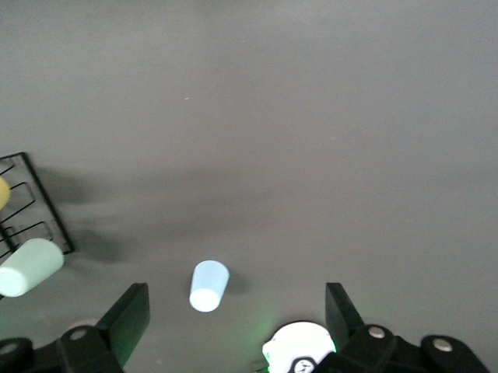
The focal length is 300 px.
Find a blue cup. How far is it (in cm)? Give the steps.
Pixel: (209, 285)
Edge pixels: (202, 312), (214, 260)
Size in pixels = √((214 − 202)² + (312 − 260)²) = 53 px
Physical size ≈ 10.7 cm
Distance = focal length × physical size / size in pixels = 300 × 10.7 / 53 = 60.6 cm
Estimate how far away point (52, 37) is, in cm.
49.4
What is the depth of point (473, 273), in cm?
64.8
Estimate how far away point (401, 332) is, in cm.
71.6
